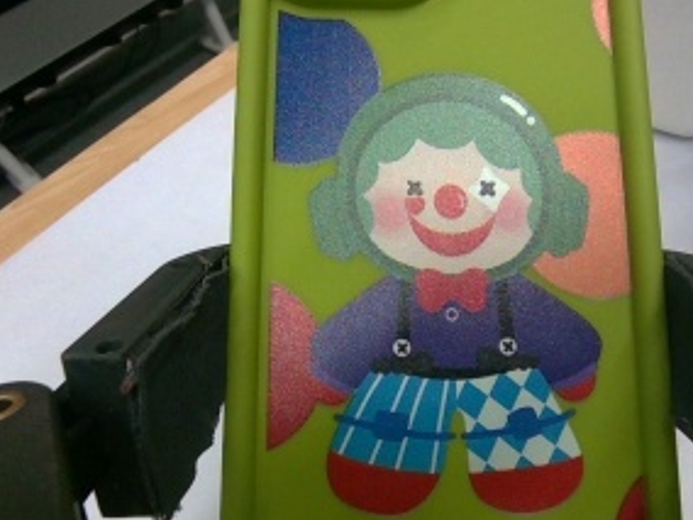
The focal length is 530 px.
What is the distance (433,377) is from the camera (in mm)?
75

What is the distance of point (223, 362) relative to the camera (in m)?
0.08

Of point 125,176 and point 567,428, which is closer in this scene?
point 567,428

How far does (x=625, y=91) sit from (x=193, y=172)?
12.75 inches

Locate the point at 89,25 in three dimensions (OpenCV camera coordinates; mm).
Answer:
(-708, -648, 1518)

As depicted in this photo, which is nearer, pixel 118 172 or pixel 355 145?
pixel 355 145

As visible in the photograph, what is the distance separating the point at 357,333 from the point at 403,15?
51mm

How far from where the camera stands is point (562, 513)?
71 mm

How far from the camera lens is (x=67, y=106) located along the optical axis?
5.977ft

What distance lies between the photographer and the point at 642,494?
7.2 cm

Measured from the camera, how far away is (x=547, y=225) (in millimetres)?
77

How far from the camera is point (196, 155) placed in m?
0.38

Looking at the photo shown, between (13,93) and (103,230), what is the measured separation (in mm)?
1835

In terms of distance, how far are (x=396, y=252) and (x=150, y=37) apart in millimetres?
2203

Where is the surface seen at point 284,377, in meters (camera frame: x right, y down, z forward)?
(-0.009, 0.017, 0.077)

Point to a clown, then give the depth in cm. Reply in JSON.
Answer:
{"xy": [450, 323], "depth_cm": 7.6}

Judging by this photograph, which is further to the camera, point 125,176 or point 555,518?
point 125,176

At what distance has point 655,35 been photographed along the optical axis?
240mm
